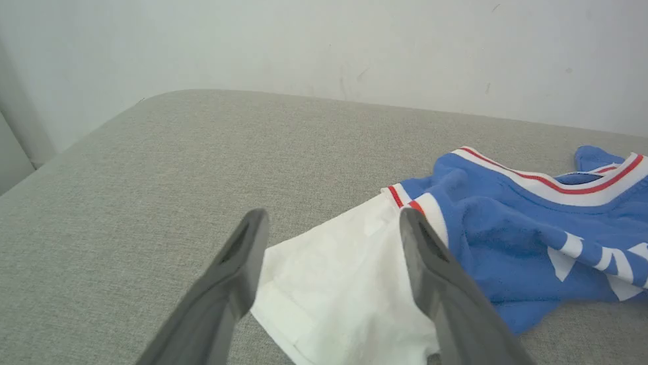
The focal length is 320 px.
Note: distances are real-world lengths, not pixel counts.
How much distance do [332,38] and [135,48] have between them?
0.388 metres

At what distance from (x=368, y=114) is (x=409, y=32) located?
0.749ft

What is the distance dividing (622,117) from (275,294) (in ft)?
2.248

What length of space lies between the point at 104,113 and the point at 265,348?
0.778 meters

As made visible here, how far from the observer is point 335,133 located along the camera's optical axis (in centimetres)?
35.5

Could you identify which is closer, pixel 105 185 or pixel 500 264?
pixel 500 264

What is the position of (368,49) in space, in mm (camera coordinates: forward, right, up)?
(563, 77, 230)

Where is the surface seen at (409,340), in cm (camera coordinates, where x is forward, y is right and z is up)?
(15.6, 4.2, -7.9)

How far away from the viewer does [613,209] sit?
218mm

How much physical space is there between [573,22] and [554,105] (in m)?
0.137

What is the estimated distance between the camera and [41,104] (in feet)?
2.540

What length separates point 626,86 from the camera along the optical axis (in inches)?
19.87

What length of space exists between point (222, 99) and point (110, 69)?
1.306 feet

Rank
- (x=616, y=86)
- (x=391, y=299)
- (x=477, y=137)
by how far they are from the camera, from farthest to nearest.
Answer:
(x=616, y=86), (x=477, y=137), (x=391, y=299)

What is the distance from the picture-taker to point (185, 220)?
0.246 metres

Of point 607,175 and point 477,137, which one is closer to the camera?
point 607,175

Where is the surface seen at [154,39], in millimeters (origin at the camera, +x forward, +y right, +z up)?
(628, -318, 268)

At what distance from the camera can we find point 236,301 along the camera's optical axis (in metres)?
0.081

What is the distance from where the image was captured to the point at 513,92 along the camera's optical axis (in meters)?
0.551

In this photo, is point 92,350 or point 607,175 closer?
point 92,350

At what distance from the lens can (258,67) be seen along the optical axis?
62.1 cm

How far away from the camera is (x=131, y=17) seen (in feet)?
2.009

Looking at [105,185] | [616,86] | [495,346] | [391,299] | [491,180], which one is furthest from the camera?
[616,86]
